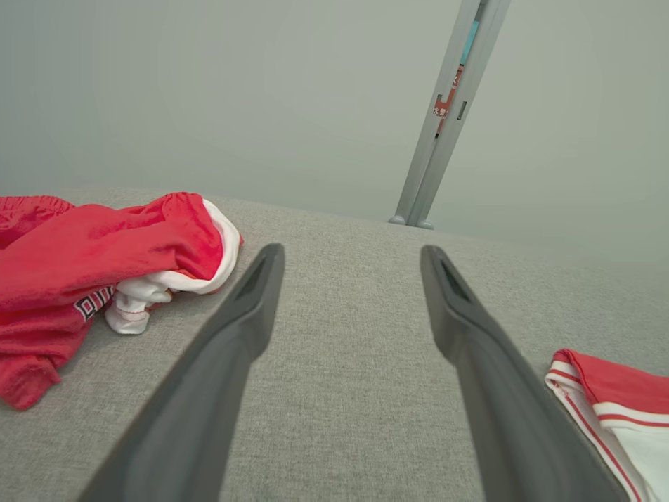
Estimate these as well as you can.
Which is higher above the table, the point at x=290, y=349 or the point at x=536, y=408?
The point at x=536, y=408

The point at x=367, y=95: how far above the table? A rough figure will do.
Roughly 4 inches

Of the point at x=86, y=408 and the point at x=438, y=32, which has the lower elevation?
The point at x=86, y=408

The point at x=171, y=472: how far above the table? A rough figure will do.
Roughly 5 inches

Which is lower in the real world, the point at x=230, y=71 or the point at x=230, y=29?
The point at x=230, y=71

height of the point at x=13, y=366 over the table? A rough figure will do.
Roughly 1 inch

